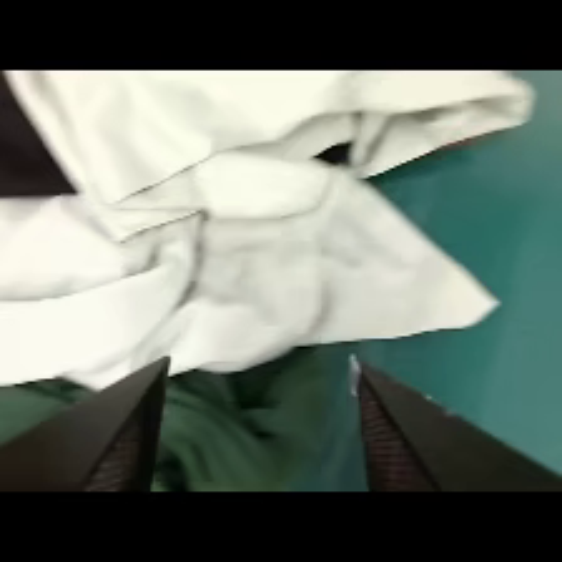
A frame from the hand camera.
Q1. depth of the point at column 31, row 129
A1. From where the picture was taken, the point at column 31, row 129 is about 39.2 cm away.

Q2. Looking at this photo, what's the depth of the point at column 312, row 324?
A2. The estimated depth of the point at column 312, row 324 from the camera is 41.2 cm.

Q3. Camera-to-point at column 282, row 131 range?
A3. The distance from the camera to the point at column 282, row 131 is 39.8 cm.

Q4. Along the viewing direction, how far away is the point at column 362, row 254?
A4. The camera sees the point at column 362, row 254 at a depth of 43.4 cm.

Q5. For this image, determine the depth of the point at column 352, row 136.
A5. From the viewpoint of this photo, the point at column 352, row 136 is 44.3 cm away.

